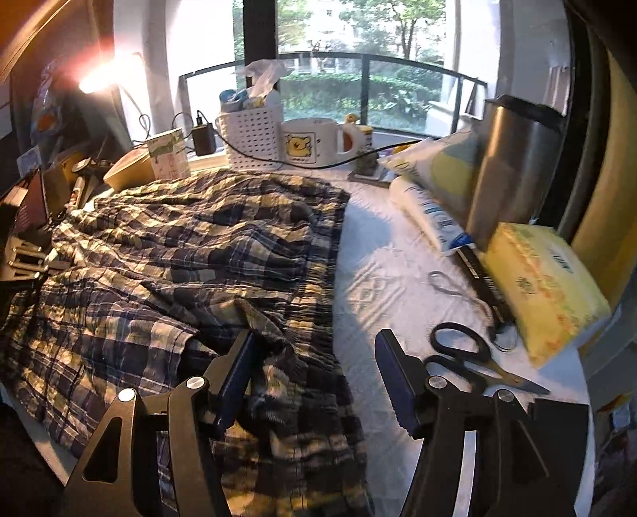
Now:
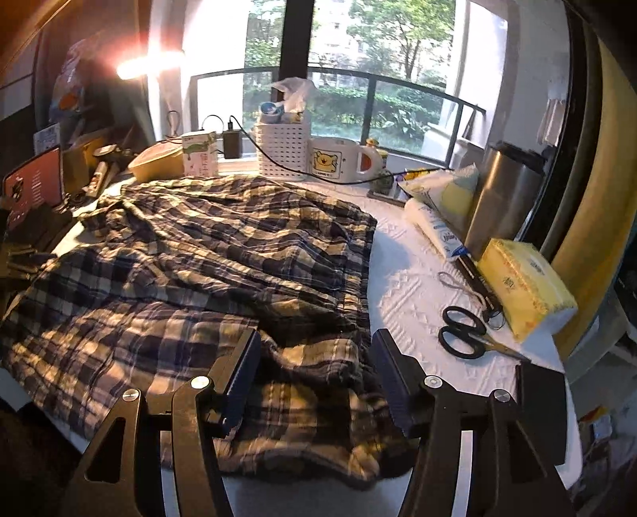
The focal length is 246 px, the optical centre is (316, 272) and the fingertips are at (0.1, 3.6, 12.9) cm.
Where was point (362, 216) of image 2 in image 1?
[332, 192]
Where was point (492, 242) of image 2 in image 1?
[501, 229]
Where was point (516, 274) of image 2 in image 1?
[535, 273]
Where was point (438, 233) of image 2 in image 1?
[431, 219]
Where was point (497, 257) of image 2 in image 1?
[508, 249]
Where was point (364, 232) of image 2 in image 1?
[334, 210]
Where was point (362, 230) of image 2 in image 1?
[331, 208]
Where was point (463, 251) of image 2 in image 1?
[464, 241]
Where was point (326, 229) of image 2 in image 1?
[286, 214]
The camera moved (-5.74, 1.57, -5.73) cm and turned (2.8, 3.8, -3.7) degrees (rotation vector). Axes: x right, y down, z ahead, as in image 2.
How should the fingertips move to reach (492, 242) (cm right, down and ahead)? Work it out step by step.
In image 1: (501, 229)
Lens distortion: too large to triangulate
Depth ≈ 23.9 cm
Right of the camera ≈ 21.2 cm
Down from the camera ≈ -3.6 cm
From the fingertips = (right, down, depth) - fingertips = (21.2, -3.6, 23.9) - (0.1, 3.6, 12.9) = (21.1, -7.2, 11.0) cm
Between the fingers? no
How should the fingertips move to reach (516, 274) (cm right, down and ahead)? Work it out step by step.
In image 1: (535, 273)
Lens distortion: too large to triangulate
Depth ≈ 19.8 cm
Right of the camera ≈ 21.4 cm
Down from the camera ≈ 0.3 cm
From the fingertips = (right, down, depth) - fingertips = (21.4, 0.3, 19.8) - (0.1, 3.6, 12.9) = (21.3, -3.3, 6.9) cm
Between the fingers? no
